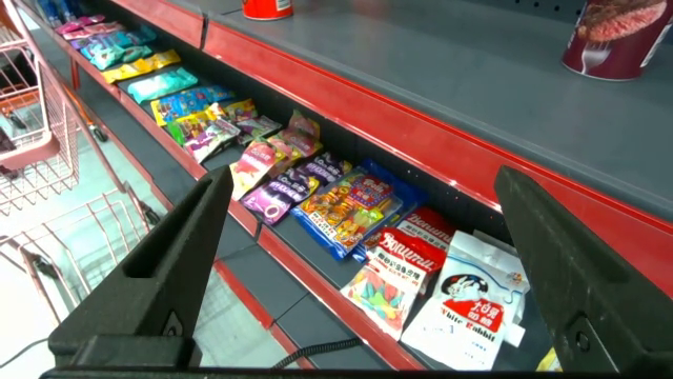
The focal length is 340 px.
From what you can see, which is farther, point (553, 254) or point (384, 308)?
point (384, 308)

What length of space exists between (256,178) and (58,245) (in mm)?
1053

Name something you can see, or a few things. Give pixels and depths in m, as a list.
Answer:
- candy bags [352,205]: 0.724 m

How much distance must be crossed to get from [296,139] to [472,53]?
64.8 centimetres

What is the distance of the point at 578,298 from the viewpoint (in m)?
0.082

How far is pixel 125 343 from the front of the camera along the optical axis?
6.5 cm

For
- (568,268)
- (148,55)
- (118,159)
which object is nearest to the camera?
(568,268)

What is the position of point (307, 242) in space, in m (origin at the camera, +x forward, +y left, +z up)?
(0.691, 0.058, -0.103)

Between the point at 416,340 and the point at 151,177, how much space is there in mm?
1240

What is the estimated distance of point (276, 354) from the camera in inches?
41.59

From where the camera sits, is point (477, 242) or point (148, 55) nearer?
point (477, 242)

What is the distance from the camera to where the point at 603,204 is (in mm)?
205

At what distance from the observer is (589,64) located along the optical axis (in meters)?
0.304

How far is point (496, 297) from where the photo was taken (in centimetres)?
54.9

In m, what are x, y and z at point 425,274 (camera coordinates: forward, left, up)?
(0.576, -0.146, -0.138)

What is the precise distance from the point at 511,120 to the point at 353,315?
0.448 metres

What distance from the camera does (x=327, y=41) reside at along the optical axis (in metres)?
0.372

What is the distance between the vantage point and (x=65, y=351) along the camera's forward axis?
2.56 inches
